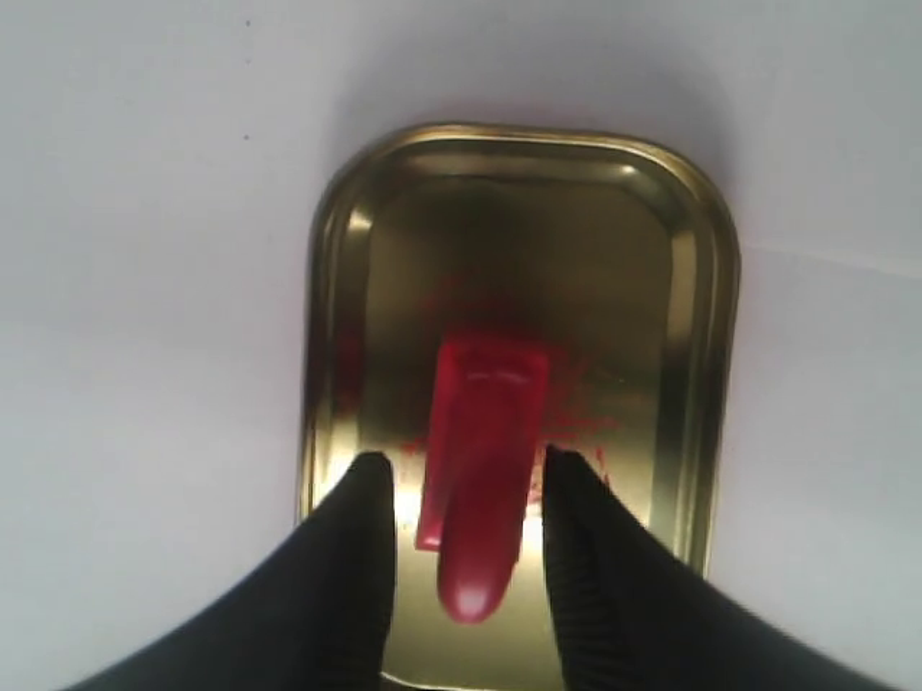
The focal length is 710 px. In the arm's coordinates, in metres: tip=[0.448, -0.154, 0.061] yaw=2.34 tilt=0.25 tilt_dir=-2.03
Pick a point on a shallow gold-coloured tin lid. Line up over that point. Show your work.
Shallow gold-coloured tin lid: at (712, 287)
Spot straight below the gripper: (468, 502)
Gap right in the picture ≈ 0.049 m
Gap up in the picture ≈ 0.035 m
Picture right, in the arm's axes = (cos(yaw), sin(yaw)) = (cos(2.34), sin(2.34)) = (-0.696, 0.718)
Picture up, in the arm's axes = (-sin(yaw), cos(yaw)) = (-0.718, -0.696)
Move = gap right × picture right + gap up × picture up = 0.049 × (-0.696, 0.718) + 0.035 × (-0.718, -0.696) = (-0.059, 0.011) m
Goal = tip + move = (0.448, -0.154) + (-0.059, 0.011) = (0.389, -0.143) m
Distance to move = √((-0.059)² + 0.011²) = 0.060 m
Lined up before the move (within 0.02 m)? 0.060 ≥ 0.02, so no
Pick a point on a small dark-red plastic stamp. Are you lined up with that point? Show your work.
Small dark-red plastic stamp: at (484, 432)
Spot straight below the gripper: (468, 502)
Gap right in the picture ≈ 0.002 m
Gap up in the picture ≈ 0.011 m
Picture right, in the arm's axes = (cos(yaw), sin(yaw)) = (cos(2.34), sin(2.34)) = (-0.696, 0.718)
Picture up, in the arm's axes = (-sin(yaw), cos(yaw)) = (-0.718, -0.696)
Move = gap right × picture right + gap up × picture up = 0.002 × (-0.696, 0.718) + 0.011 × (-0.718, -0.696) = (-0.009, -0.006) m
Goal = tip + move = (0.448, -0.154) + (-0.009, -0.006) = (0.439, -0.160) m
Distance to move = √((-0.009)² + (-0.006)²) = 0.011 m
Lined up (within 0.02 m)? 0.011 < 0.02, so yes
